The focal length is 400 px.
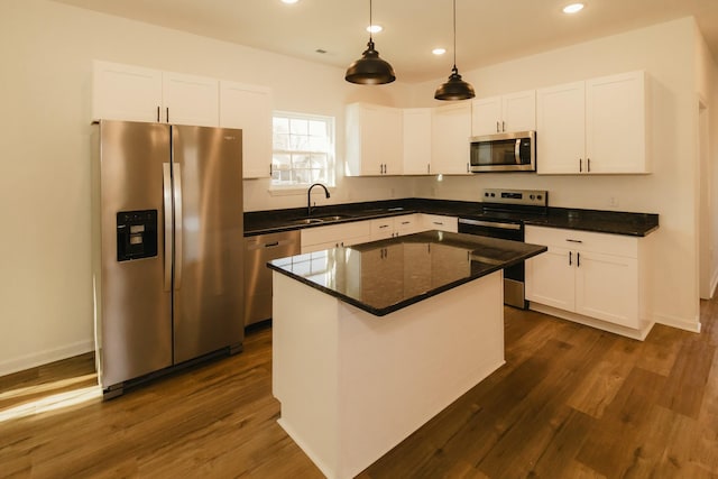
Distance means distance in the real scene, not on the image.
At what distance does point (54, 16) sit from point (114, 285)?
2135mm

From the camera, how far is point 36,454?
205 cm

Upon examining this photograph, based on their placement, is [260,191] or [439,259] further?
[260,191]

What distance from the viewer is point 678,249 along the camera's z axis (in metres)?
3.57

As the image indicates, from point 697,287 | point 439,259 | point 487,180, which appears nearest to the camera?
point 439,259

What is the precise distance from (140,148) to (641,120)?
12.9 feet

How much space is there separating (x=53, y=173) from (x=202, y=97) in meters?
1.26

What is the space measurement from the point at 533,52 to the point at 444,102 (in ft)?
3.68

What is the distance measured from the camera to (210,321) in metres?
3.00

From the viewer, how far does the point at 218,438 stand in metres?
2.16

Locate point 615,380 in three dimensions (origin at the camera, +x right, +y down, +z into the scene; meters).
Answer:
(1.76, 0.97, 2.71)

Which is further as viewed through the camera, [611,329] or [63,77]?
[611,329]

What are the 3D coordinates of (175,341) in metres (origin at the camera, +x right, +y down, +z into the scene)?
(-1.30, 0.73, 2.82)

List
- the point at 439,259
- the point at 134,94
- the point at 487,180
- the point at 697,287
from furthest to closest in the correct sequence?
1. the point at 487,180
2. the point at 697,287
3. the point at 134,94
4. the point at 439,259

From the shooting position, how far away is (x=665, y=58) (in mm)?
3494

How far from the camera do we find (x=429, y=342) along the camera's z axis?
2.20m

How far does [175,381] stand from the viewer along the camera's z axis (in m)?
2.78

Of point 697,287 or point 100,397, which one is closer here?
point 100,397

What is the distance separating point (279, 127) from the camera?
4.39 meters

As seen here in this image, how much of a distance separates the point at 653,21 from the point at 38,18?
195 inches

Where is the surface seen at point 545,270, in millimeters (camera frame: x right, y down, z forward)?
(1823, 306, 3869)

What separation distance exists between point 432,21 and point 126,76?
8.13 feet

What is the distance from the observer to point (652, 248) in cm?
366
